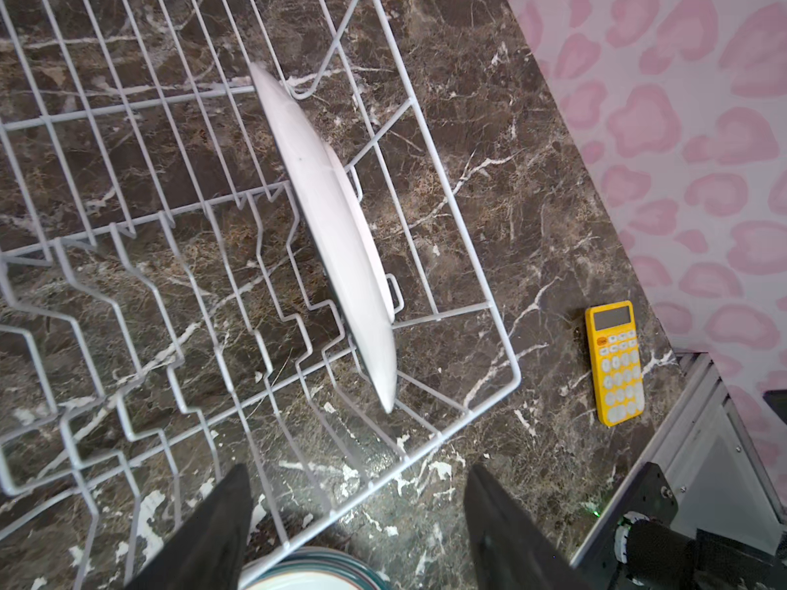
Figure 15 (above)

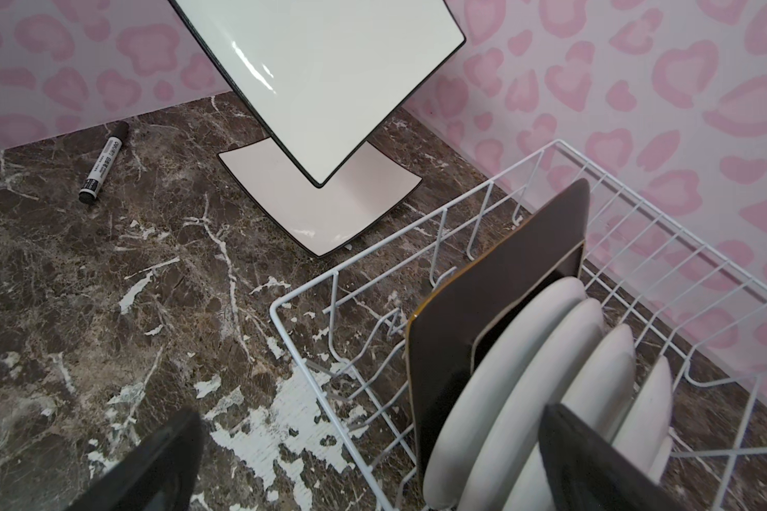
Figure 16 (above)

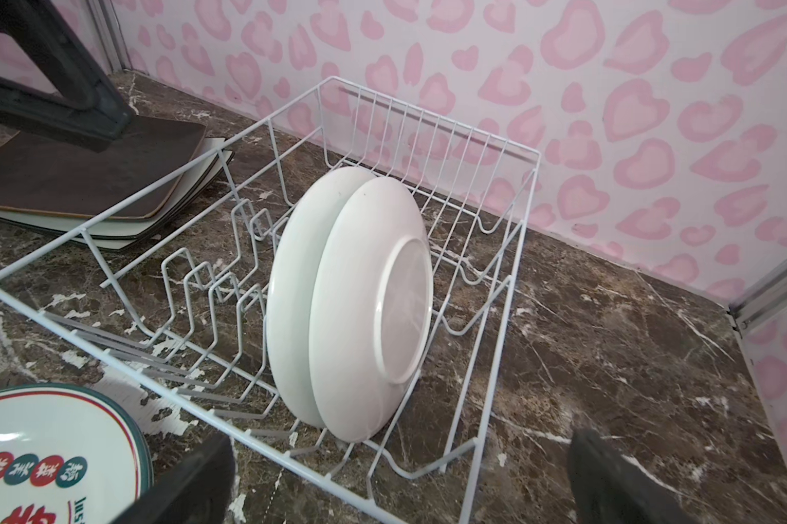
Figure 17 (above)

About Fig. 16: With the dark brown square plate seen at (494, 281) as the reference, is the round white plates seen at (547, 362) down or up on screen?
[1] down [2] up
1
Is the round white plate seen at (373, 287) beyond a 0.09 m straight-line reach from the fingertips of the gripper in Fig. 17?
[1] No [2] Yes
2
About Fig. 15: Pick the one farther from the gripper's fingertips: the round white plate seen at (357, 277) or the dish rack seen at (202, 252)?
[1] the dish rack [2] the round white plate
1
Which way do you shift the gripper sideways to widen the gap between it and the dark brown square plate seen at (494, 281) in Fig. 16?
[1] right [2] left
2
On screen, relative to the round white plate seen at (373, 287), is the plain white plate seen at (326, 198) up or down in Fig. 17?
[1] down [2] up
2
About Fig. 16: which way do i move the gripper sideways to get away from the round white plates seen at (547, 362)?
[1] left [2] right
1
